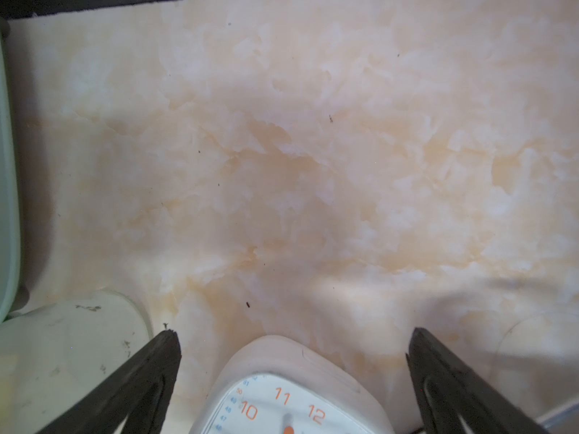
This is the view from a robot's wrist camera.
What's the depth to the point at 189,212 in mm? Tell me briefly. 144 millimeters from the camera.
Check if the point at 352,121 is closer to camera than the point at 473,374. Nope
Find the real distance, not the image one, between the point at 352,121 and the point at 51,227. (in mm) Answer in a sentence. I'd say 193 millimeters.
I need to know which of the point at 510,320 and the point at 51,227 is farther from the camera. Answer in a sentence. The point at 51,227 lies farther out.
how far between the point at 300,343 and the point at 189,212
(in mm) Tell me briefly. Straight line: 94 millimeters.
